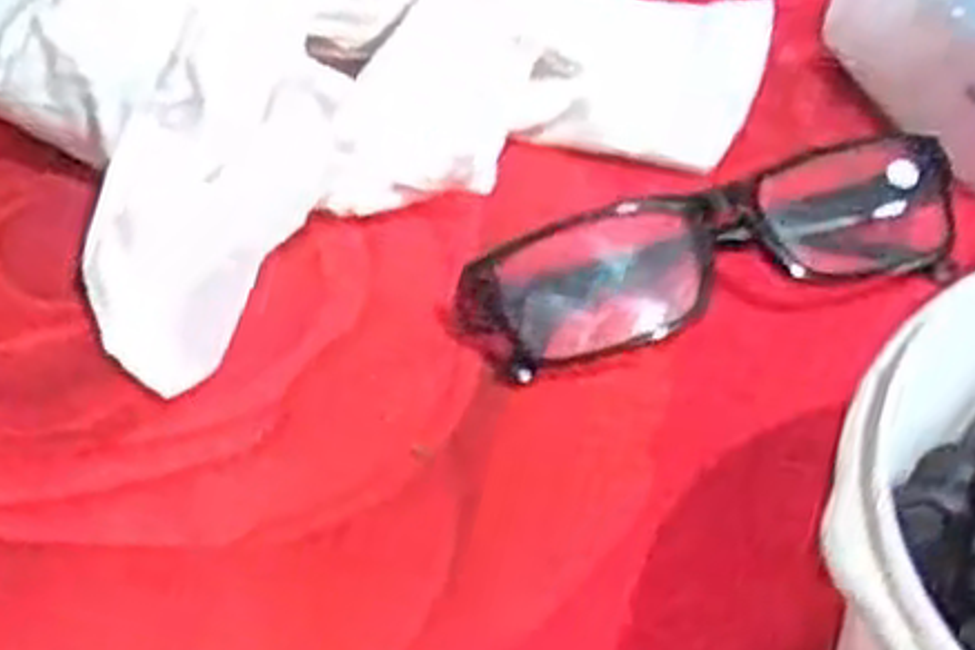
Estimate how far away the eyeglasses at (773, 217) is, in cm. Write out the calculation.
Endpoints: (453, 324), (953, 195)
Physical span: about 13.4 cm
Span in the image = sqrt((953 - 453)^2 + (324 - 195)^2) = 516 px
Focal length: about 1590 px
Distance from the camera = focal length * physical span / span in the image = 1590 * 13.4 / 516 = 41.3 cm
